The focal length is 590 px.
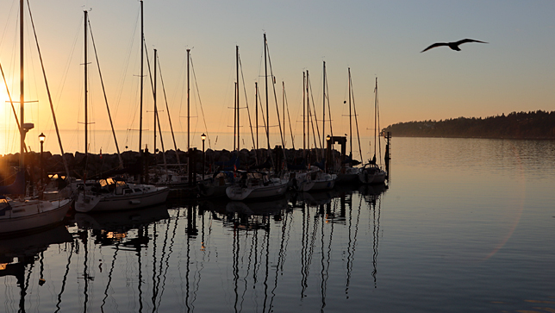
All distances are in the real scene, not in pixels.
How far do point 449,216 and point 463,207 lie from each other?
646 cm

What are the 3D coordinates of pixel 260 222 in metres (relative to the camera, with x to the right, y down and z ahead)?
(-1.16, 4.52, 40.82)

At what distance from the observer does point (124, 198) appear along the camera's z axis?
43.1m

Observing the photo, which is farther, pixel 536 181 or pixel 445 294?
pixel 536 181

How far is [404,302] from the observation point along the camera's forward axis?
19.7 meters

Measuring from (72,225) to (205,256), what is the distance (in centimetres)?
1298

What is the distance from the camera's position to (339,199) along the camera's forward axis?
57080mm

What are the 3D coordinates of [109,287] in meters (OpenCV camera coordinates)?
(-6.20, 4.84, 21.98)

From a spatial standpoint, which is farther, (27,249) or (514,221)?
(514,221)

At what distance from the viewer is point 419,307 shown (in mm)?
19131

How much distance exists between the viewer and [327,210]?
158ft

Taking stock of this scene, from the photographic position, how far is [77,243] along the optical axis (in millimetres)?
31032

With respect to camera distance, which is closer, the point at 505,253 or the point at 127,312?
the point at 127,312

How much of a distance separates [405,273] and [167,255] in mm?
11311

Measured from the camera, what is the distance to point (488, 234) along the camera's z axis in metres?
34.3

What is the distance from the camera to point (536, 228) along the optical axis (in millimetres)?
37079

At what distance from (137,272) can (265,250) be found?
752cm

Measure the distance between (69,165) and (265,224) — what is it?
39.5m

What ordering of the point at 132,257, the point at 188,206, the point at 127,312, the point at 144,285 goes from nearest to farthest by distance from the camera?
the point at 127,312
the point at 144,285
the point at 132,257
the point at 188,206

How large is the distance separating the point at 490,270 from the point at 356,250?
23.8 ft

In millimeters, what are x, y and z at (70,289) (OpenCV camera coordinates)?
(-7529, 4816, 21589)

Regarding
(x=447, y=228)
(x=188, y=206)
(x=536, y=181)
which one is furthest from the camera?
(x=536, y=181)

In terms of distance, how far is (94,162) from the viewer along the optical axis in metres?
76.5
